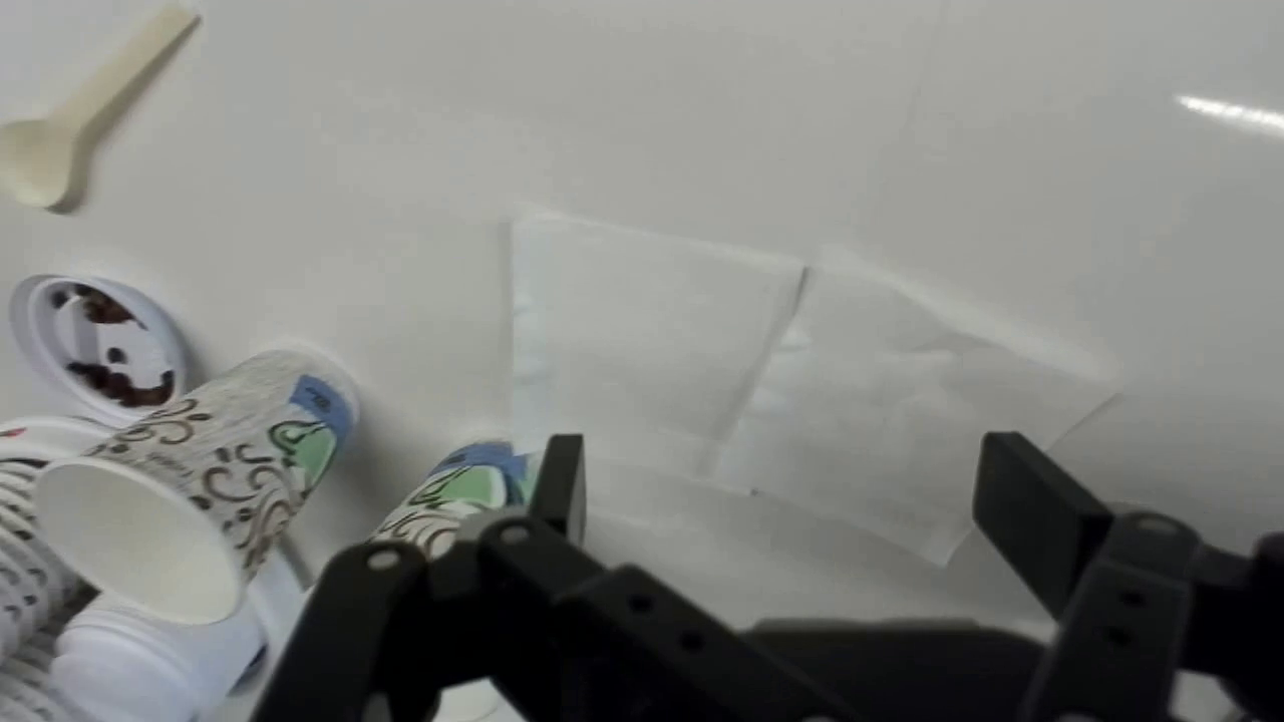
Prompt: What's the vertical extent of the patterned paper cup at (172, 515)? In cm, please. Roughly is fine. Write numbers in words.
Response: Eleven centimetres.

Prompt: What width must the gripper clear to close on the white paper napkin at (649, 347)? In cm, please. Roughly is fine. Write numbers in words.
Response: Eleven centimetres.

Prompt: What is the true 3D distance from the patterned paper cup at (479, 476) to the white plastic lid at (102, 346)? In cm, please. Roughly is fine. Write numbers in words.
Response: Twenty-three centimetres.

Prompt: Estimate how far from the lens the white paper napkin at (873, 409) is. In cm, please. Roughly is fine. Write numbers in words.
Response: Thirty-two centimetres.

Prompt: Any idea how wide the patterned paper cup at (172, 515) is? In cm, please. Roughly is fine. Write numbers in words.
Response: Eight centimetres.

